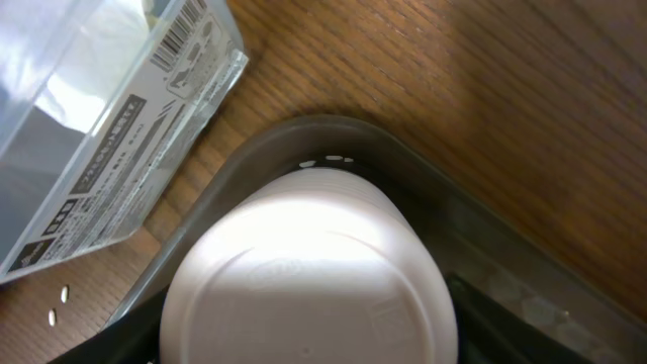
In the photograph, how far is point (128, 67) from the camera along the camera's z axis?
7.8 centimetres

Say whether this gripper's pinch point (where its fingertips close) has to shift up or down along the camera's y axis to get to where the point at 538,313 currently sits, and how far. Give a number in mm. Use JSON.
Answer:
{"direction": "down", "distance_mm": 22}

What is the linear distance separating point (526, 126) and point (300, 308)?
0.134 meters

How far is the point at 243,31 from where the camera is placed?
0.485 ft

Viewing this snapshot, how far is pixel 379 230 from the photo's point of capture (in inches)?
2.52

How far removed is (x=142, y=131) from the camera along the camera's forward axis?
0.100m

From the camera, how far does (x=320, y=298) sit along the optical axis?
0.209 feet

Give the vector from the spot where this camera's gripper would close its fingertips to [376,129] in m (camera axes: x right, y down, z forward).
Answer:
(0.024, -0.056, 0.044)

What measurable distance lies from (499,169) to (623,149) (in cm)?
5.5

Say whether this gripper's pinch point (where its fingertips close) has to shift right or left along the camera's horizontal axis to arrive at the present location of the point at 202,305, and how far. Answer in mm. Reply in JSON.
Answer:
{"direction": "left", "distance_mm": 23}

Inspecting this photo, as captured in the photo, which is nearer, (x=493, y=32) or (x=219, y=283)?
(x=219, y=283)

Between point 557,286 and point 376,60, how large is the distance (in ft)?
0.406

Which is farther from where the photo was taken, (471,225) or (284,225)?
(471,225)

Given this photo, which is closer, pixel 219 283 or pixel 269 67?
pixel 219 283

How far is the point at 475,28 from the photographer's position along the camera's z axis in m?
0.146

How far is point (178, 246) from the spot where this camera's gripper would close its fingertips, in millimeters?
72

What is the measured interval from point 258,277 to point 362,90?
10.6cm

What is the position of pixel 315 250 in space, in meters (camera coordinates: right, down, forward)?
(-0.001, 0.013, 0.063)

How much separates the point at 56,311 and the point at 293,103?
0.142 m

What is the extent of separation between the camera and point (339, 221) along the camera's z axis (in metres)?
0.063

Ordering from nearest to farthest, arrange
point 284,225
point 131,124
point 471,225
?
point 284,225 → point 131,124 → point 471,225

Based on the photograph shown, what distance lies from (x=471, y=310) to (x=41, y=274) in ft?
0.580

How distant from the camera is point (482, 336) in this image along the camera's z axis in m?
0.065

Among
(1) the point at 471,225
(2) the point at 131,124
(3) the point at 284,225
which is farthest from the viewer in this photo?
(1) the point at 471,225

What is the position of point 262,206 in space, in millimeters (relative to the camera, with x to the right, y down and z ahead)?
(-12, 5, 65)

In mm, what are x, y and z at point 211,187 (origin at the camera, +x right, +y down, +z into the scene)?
(-46, 3, 137)

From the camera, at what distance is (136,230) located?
0.470 ft
